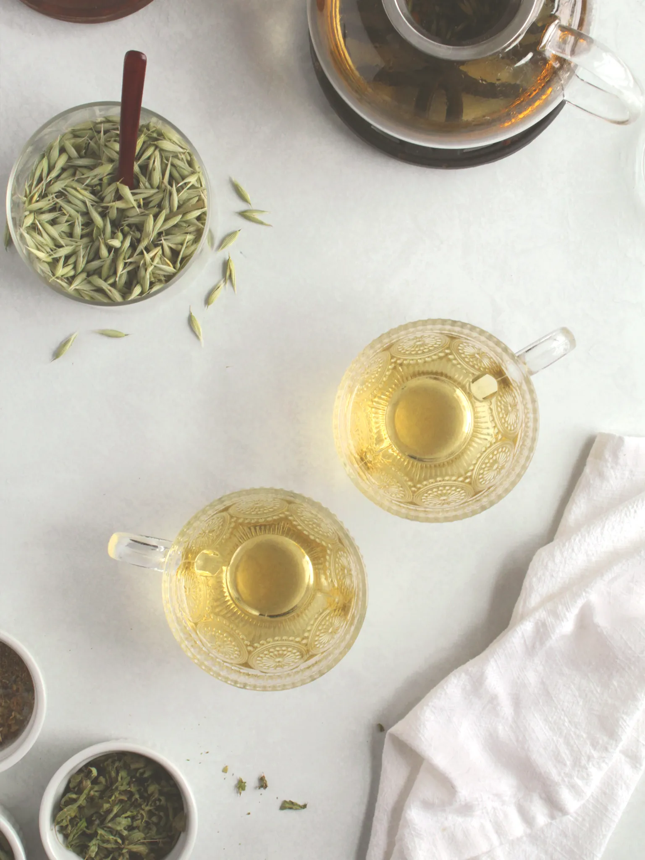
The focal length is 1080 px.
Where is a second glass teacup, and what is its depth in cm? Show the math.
Pixel: (260, 587)
Edges: (113, 538), (360, 621)
Apparent span = sqrt((360 - 113)**2 + (621 - 538)**2) = 261 px
True span ~ 11.7 cm
Depth = focal length * true span / apparent span = 1080 * 11.7 / 261 = 48.4 cm
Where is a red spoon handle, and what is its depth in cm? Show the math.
Pixel: (131, 113)
Edges: (124, 183), (136, 51)
Apparent span = sqrt((136 - 124)**2 + (183 - 51)**2) = 133 px
True span ~ 5.4 cm
Depth = focal length * true span / apparent span = 1080 * 5.4 / 133 = 43.8 cm
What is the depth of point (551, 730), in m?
0.500
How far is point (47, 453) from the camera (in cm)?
49.8
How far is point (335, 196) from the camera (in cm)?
50.0
